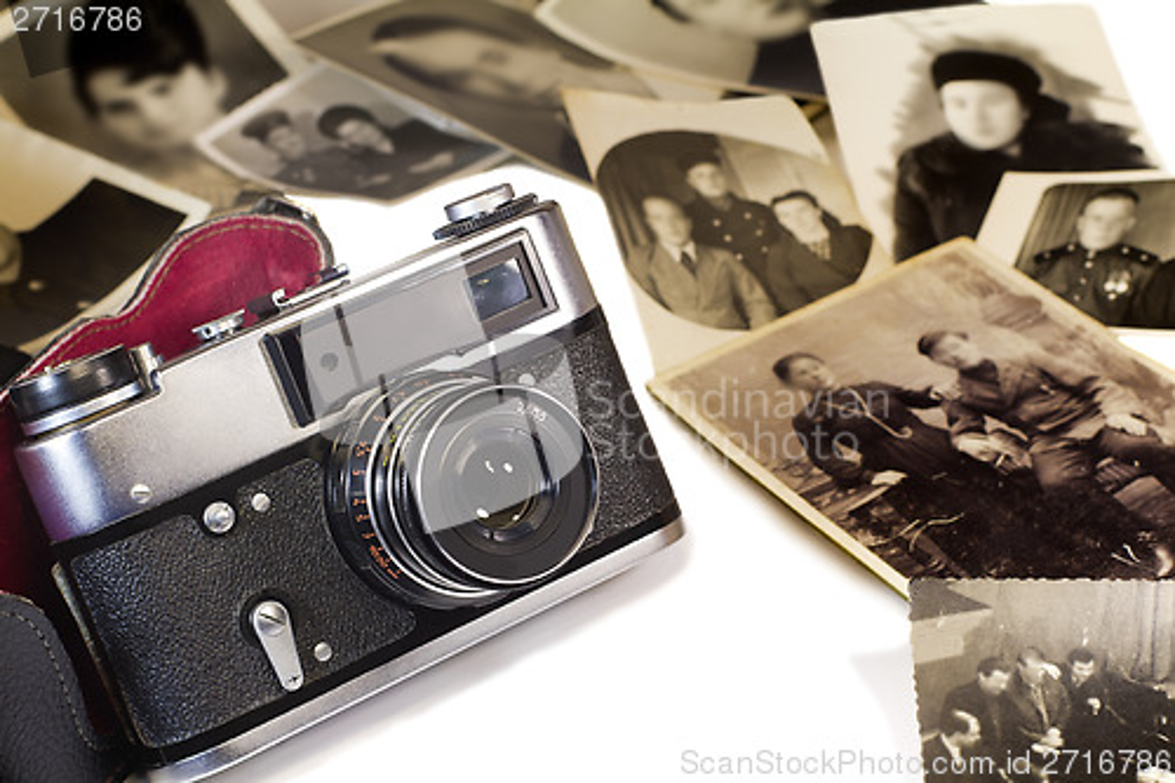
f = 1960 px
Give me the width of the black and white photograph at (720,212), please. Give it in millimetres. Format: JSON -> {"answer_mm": 90}
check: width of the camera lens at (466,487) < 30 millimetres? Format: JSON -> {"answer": false}
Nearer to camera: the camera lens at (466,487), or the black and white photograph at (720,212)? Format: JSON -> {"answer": "camera lens"}
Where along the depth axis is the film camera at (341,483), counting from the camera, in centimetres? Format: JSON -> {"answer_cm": 42.5}
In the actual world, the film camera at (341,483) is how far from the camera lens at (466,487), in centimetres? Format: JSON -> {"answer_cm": 2.8}
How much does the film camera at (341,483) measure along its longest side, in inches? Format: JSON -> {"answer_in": 5.1}
